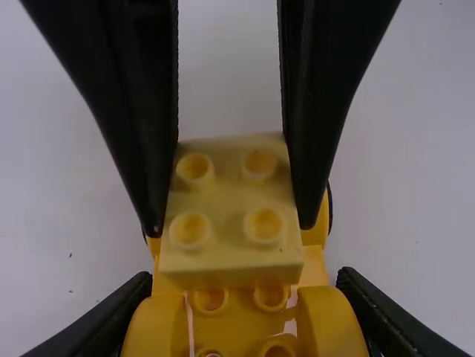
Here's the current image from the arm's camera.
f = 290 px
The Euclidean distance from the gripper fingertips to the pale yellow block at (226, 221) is 3.6 centimetres.
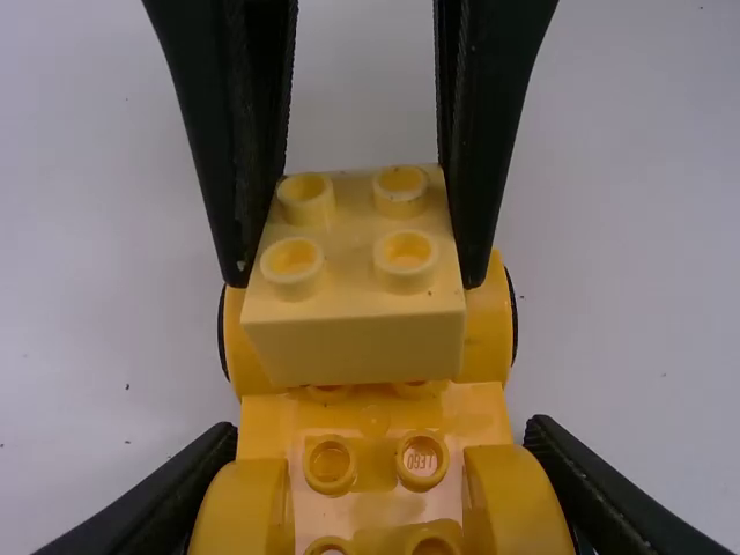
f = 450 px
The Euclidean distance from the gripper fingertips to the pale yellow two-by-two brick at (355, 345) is 3.6 centimetres.
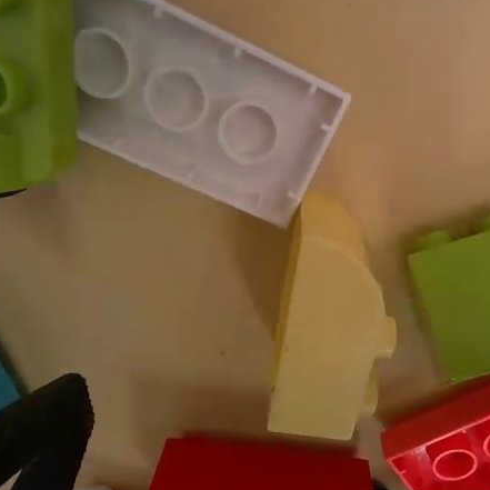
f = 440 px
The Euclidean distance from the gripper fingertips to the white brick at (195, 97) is 6.7 centimetres.
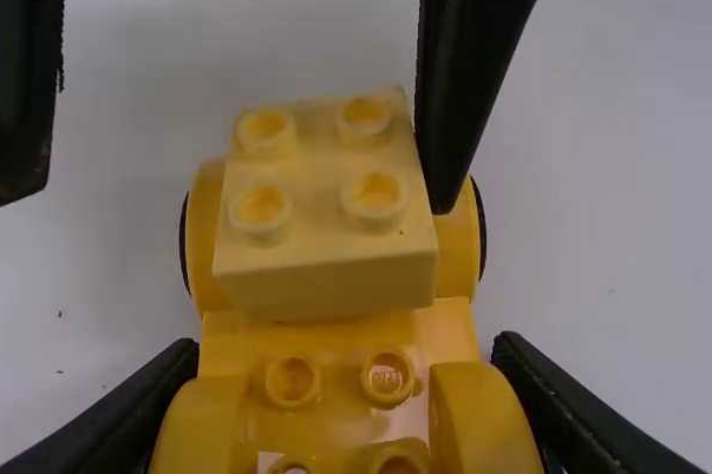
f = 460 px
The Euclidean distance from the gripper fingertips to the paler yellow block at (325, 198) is 4.2 centimetres.
